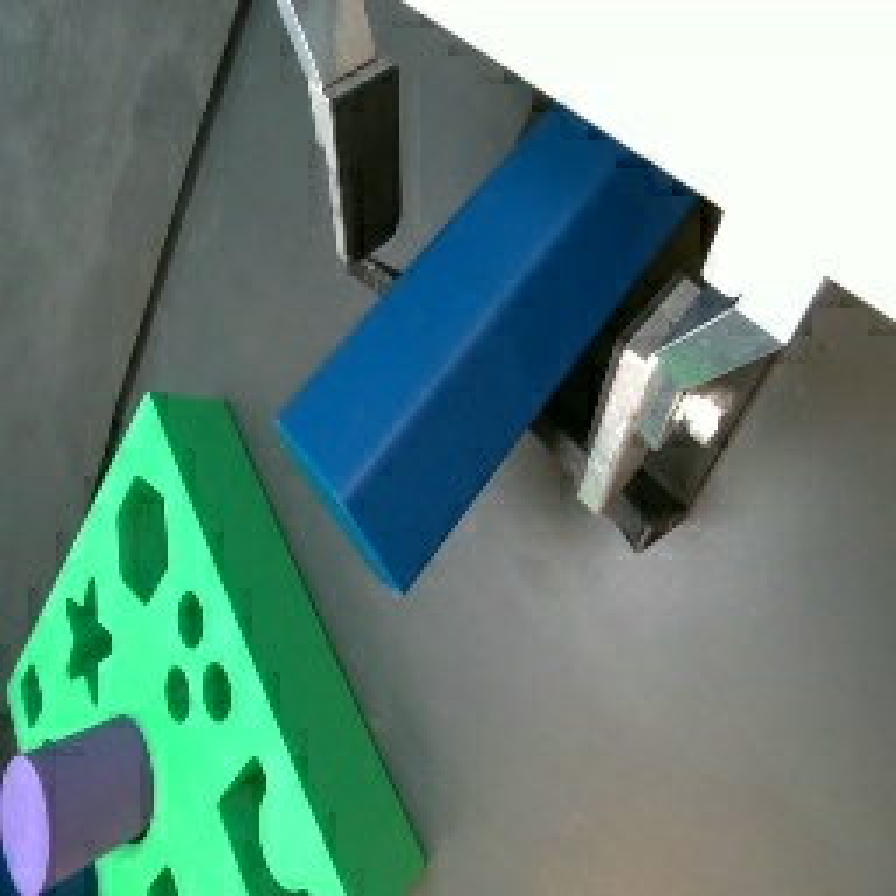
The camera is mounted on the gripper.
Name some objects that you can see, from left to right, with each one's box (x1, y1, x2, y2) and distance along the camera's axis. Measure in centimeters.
purple cylinder: [0, 718, 154, 896]; 25.7 cm
green triangular block: [7, 396, 424, 896]; 28.3 cm

